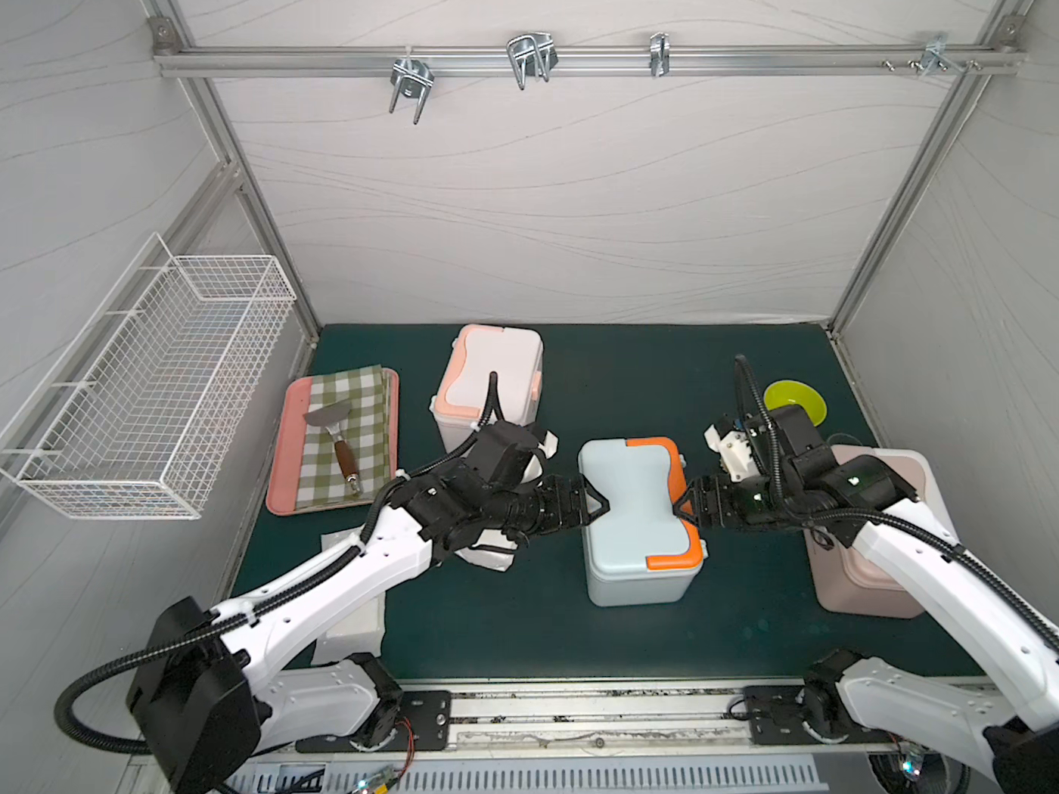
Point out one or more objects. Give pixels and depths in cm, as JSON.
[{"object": "spatula with wooden handle", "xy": [339, 413], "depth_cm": 108.1}]
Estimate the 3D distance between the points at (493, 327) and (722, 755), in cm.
74.4
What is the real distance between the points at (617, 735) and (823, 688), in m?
0.273
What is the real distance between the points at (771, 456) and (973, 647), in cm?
22.6
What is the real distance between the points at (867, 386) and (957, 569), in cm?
79.9
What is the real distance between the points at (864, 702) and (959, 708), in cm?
11.3
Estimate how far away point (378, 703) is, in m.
0.635
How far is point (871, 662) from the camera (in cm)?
65.5
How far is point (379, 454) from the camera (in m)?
1.020
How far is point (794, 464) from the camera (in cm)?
58.4
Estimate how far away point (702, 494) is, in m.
0.688
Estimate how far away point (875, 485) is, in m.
0.530
